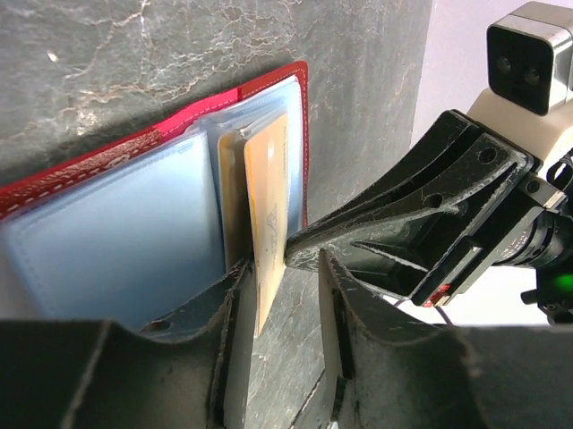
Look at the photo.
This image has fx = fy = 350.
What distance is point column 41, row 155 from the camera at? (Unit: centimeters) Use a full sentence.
From the lens, point column 41, row 155 is about 7.7 cm away.
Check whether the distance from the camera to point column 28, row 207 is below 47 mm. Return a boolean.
false
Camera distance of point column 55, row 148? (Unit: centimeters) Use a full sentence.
The range from the camera to point column 55, row 148 is 8.0 cm.
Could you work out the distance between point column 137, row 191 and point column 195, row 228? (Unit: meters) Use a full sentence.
Point column 137, row 191 and point column 195, row 228 are 0.028 m apart.
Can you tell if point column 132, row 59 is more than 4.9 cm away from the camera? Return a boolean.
true
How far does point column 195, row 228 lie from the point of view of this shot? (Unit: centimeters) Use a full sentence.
The z-distance from the camera to point column 195, row 228 is 11.7 cm.
